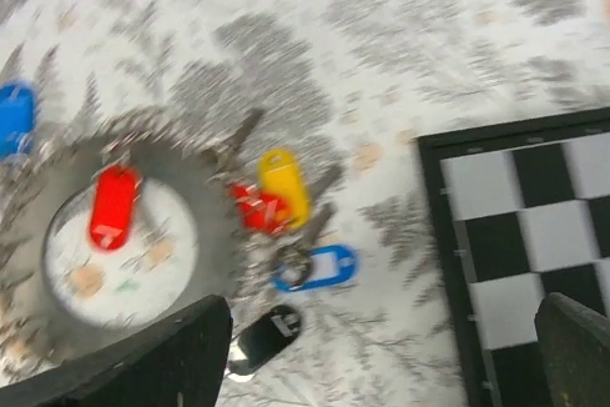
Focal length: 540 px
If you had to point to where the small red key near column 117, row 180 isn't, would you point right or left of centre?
Right
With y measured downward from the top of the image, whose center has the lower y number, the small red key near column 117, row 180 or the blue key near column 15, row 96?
The blue key
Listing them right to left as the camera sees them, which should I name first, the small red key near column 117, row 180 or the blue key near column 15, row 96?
The small red key
